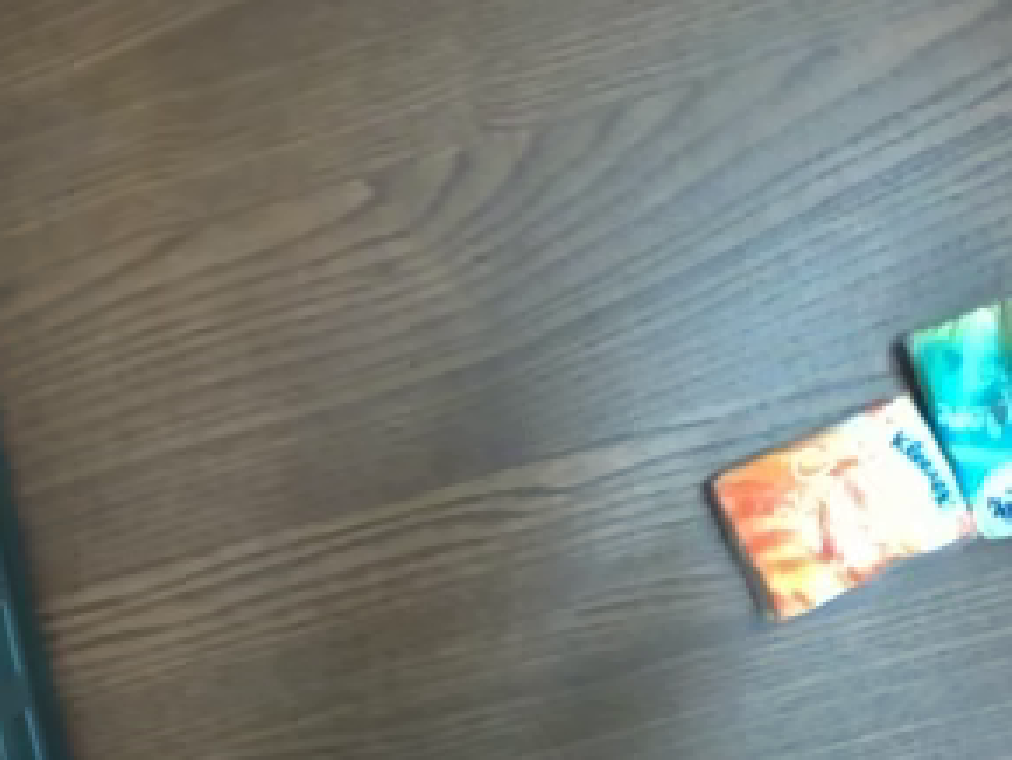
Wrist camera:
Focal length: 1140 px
if the fingers only open to 77 mm, is the orange packet at (845, 502) too wide for them? Answer yes or no. Answer: No
Holding the camera still, in which sideways direction must the orange packet at (845, 502) be moved to be centred in the image? Answer: left
